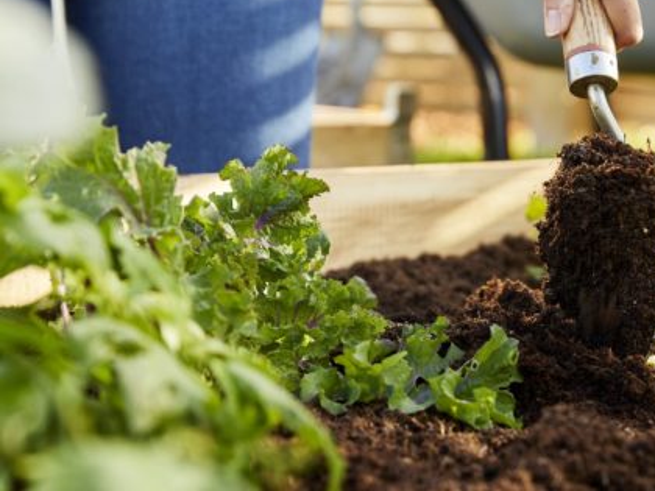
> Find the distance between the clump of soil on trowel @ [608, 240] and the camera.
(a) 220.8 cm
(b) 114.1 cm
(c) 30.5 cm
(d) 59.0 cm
(b) 114.1 cm
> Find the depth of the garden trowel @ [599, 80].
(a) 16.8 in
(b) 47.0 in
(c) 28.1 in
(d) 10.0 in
(b) 47.0 in
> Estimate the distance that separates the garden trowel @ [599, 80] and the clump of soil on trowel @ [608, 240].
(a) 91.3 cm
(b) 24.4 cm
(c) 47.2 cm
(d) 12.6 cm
(d) 12.6 cm
